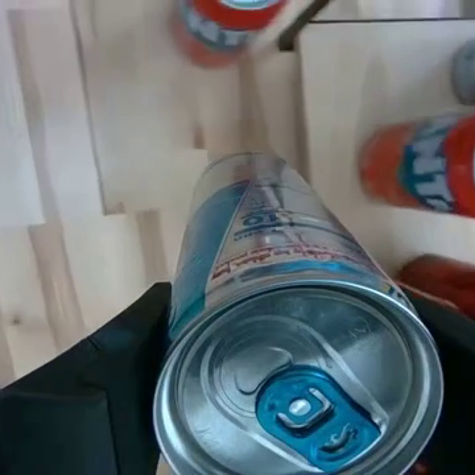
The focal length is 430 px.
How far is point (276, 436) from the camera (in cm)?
7.6
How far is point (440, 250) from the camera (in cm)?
37.0
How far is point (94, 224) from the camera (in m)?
0.340
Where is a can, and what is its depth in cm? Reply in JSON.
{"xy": [467, 164], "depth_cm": 22.9}
